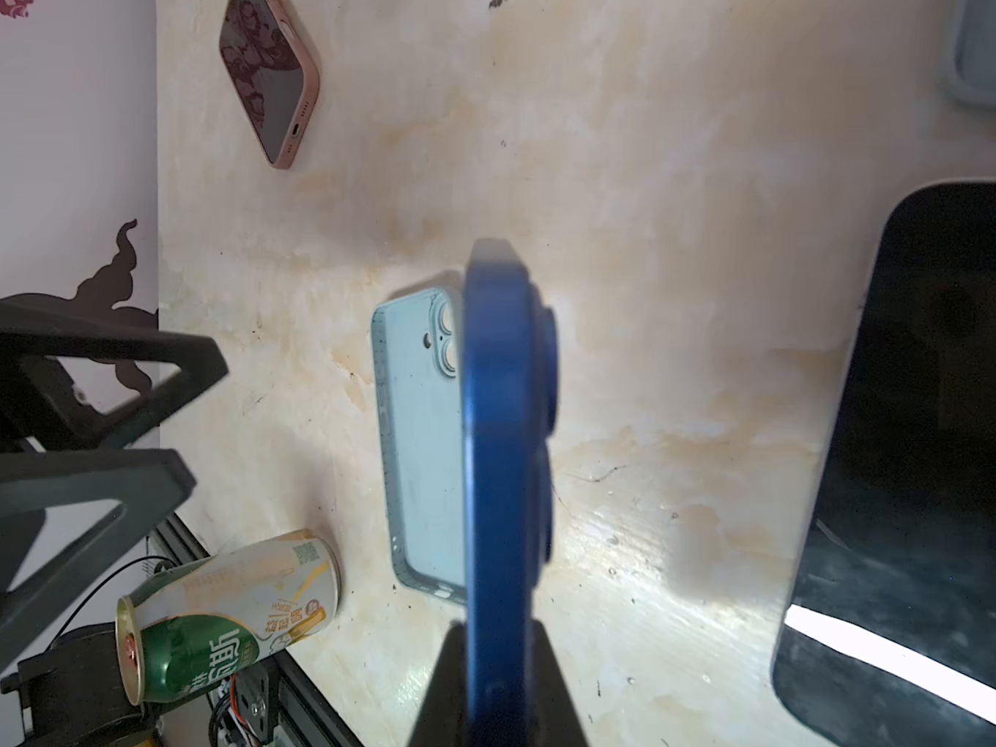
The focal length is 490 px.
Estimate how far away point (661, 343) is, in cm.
17.6
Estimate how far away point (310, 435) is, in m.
0.361
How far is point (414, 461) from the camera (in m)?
0.280
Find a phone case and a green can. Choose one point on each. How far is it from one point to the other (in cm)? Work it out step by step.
Phone case: at (415, 329), depth: about 27.1 cm
Green can: at (230, 607), depth: about 28.4 cm
Difference in the image plane: about 18.4 cm
Depth difference = 28.4 - 27.1 = 1.3 cm
Total distance = sqrt(difference in the image plane^2 + depth difference^2) = sqrt(18.4^2 + 1.3^2) = 18.4 cm
